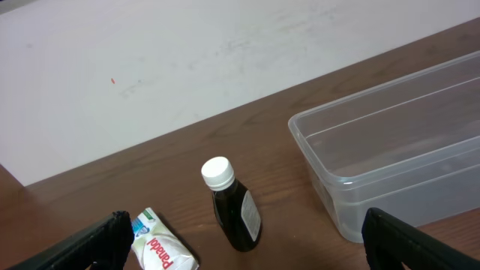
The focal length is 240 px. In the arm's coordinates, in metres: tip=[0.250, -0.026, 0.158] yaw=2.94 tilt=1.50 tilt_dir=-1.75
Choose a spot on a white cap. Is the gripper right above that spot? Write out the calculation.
White cap: at (217, 169)
Spot straight below the gripper: below the picture
Offset right in the picture: about -0.042 m
Offset up in the picture: about 0.123 m
Picture right, in the arm's axes = (cos(yaw), sin(yaw)) = (cos(2.94), sin(2.94)) = (-0.980, 0.200)
Picture up, in the arm's axes = (-sin(yaw), cos(yaw)) = (-0.200, -0.980)
Move = offset right * picture right + offset up * picture up = -0.042 * (-0.980, 0.200) + 0.123 * (-0.200, -0.980) = (0.017, -0.129) m
Goal = tip + move = (0.250, -0.026) + (0.017, -0.129) = (0.267, -0.155) m
Length of the move = sqrt(0.017^2 + (-0.129)^2) = 0.130 m
Lined up (within 0.02 m)? 0.130 >= 0.02, so no
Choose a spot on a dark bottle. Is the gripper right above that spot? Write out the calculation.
Dark bottle: at (237, 214)
Spot straight below the gripper: below the picture
Offset right in the picture: about -0.039 m
Offset up in the picture: about 0.110 m
Picture right, in the arm's axes = (cos(yaw), sin(yaw)) = (cos(2.94), sin(2.94)) = (-0.980, 0.200)
Picture up, in the arm's axes = (-sin(yaw), cos(yaw)) = (-0.200, -0.980)
Move = offset right * picture right + offset up * picture up = -0.039 * (-0.980, 0.200) + 0.110 * (-0.200, -0.980) = (0.016, -0.116) m
Goal = tip + move = (0.250, -0.026) + (0.016, -0.116) = (0.266, -0.142) m
Length of the move = sqrt(0.016^2 + (-0.116)^2) = 0.117 m
Lined up (within 0.02 m)? 0.117 >= 0.02, so no
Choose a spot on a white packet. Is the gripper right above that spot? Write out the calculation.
White packet: at (162, 253)
Spot straight below the gripper: below the picture
Offset right in the picture: about -0.136 m
Offset up in the picture: about 0.103 m
Picture right, in the arm's axes = (cos(yaw), sin(yaw)) = (cos(2.94), sin(2.94)) = (-0.980, 0.200)
Picture up, in the arm's axes = (-sin(yaw), cos(yaw)) = (-0.200, -0.980)
Move = offset right * picture right + offset up * picture up = -0.136 * (-0.980, 0.200) + 0.103 * (-0.200, -0.980) = (0.113, -0.128) m
Goal = tip + move = (0.250, -0.026) + (0.113, -0.128) = (0.363, -0.154) m
Length of the move = sqrt(0.113^2 + (-0.128)^2) = 0.171 m
Lined up (within 0.02 m)? 0.171 >= 0.02, so no
